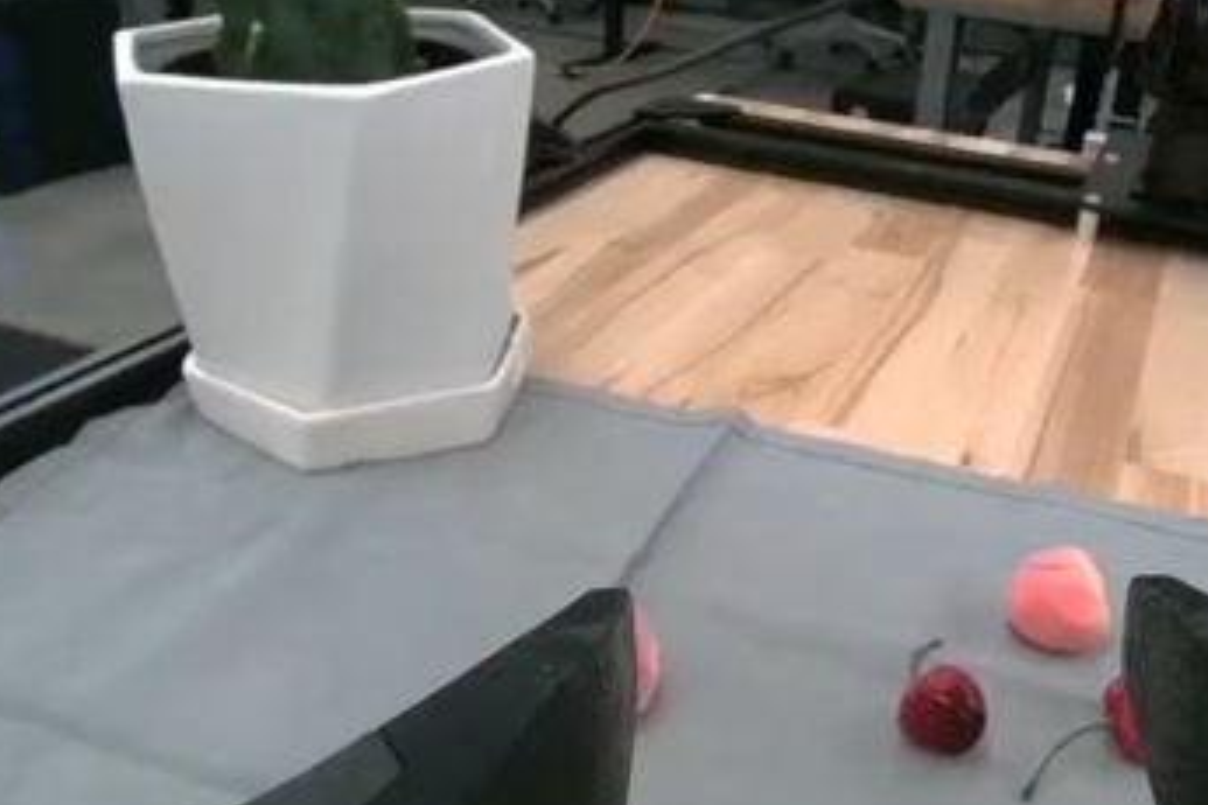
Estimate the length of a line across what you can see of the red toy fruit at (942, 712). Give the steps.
Real span ~ 2.3 cm
Edges: (933, 749), (956, 665)
Span in the image = sqrt((956 - 933)**2 + (749 - 665)**2) = 87 px
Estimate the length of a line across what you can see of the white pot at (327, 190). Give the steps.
Real span ~ 11.7 cm
Edges: (161, 246), (511, 235)
Span in the image = sqrt((511 - 161)**2 + (246 - 235)**2) = 350 px
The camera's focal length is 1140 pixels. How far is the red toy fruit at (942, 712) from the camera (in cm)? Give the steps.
Depth = focal length * real span / span in the image = 1140 * 2.3 / 87 = 30.1 cm
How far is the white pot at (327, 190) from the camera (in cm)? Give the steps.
Depth = focal length * real span / span in the image = 1140 * 11.7 / 350 = 38.1 cm
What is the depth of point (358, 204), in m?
0.360
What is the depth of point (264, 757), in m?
0.288
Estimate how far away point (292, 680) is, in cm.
31.3
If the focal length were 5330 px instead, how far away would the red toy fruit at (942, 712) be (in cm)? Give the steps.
Depth = focal length * real span / span in the image = 5330 * 2.3 / 87 = 140.9 cm
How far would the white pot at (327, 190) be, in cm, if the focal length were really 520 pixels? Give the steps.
Depth = focal length * real span / span in the image = 520 * 11.7 / 350 = 17.4 cm
